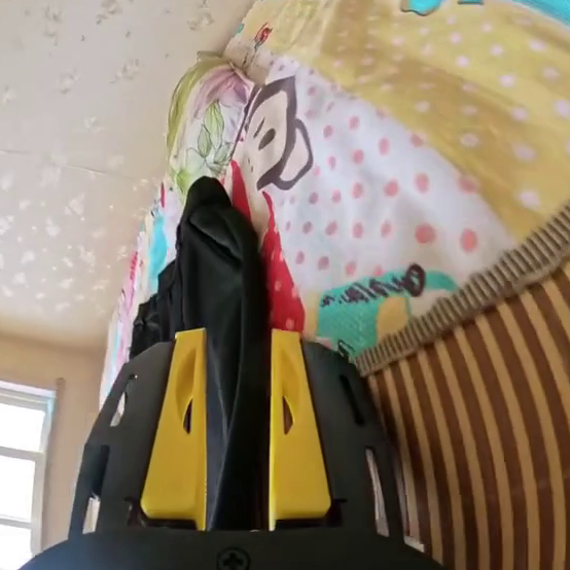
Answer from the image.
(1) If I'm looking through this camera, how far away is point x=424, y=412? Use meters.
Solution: 0.080
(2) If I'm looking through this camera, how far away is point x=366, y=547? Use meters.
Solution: 0.040
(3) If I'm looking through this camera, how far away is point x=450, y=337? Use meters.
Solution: 0.082
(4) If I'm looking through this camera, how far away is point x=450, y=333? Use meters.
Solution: 0.082
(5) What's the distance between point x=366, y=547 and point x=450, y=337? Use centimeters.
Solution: 6.4
